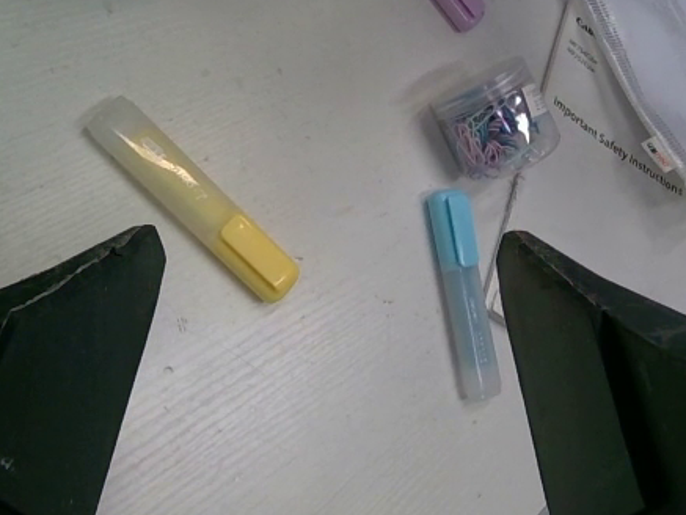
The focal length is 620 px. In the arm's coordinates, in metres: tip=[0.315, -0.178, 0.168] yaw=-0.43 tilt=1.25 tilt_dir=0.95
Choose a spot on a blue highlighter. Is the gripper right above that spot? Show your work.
Blue highlighter: pixel (460, 291)
Where the gripper would land: (164, 301)
Error right in the image ~ 0.159 m
Error up in the image ~ 0.015 m
Image right, in the arm's axes = (cos(yaw), sin(yaw)) = (cos(-0.43), sin(-0.43)) = (0.909, -0.417)
Image up, in the arm's axes = (-sin(yaw), cos(yaw)) = (0.417, 0.909)
Move = error right * image right + error up * image up = 0.159 * (0.909, -0.417) + 0.015 * (0.417, 0.909) = (0.151, -0.053) m
Target = tip + move = (0.315, -0.178) + (0.151, -0.053) = (0.466, -0.231) m
Distance to move = sqrt(0.151**2 + (-0.053)**2) = 0.160 m
Lined up (within 0.02 m)? 0.160 >= 0.02, so no
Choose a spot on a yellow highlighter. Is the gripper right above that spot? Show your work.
Yellow highlighter: pixel (189, 197)
Where the gripper would land: (164, 301)
Error right in the image ~ 0.002 m
Error up in the image ~ 0.045 m
Image right, in the arm's axes = (cos(yaw), sin(yaw)) = (cos(-0.43), sin(-0.43)) = (0.909, -0.417)
Image up, in the arm's axes = (-sin(yaw), cos(yaw)) = (0.417, 0.909)
Move = error right * image right + error up * image up = 0.002 * (0.909, -0.417) + 0.045 * (0.417, 0.909) = (0.021, 0.040) m
Target = tip + move = (0.315, -0.178) + (0.021, 0.040) = (0.336, -0.138) m
Distance to move = sqrt(0.021**2 + 0.040**2) = 0.045 m
Lined up (within 0.02 m)? 0.045 >= 0.02, so no
